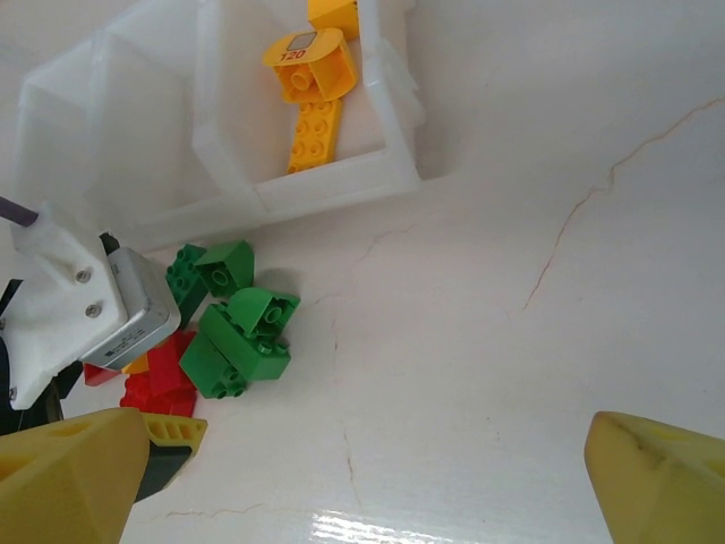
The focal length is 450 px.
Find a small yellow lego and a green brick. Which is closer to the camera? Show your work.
Small yellow lego: pixel (313, 62), depth ≈ 28.6 cm
Green brick: pixel (224, 269), depth ≈ 32.8 cm
Depths: 28.6 < 32.8
Closer: small yellow lego
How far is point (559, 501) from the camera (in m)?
0.221
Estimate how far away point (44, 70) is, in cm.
39.4
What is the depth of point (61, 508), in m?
0.070
